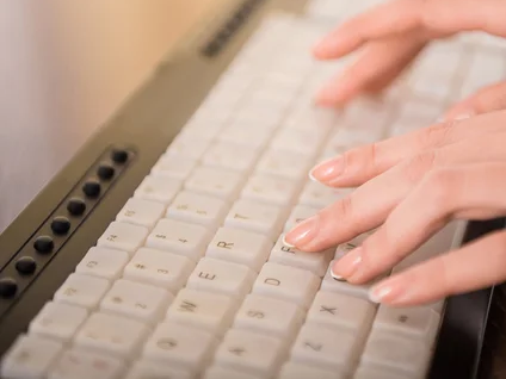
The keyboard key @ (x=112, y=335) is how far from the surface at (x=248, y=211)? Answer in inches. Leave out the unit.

2.1

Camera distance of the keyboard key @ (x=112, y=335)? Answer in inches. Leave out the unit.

11.5

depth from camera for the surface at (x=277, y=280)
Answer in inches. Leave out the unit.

12.2

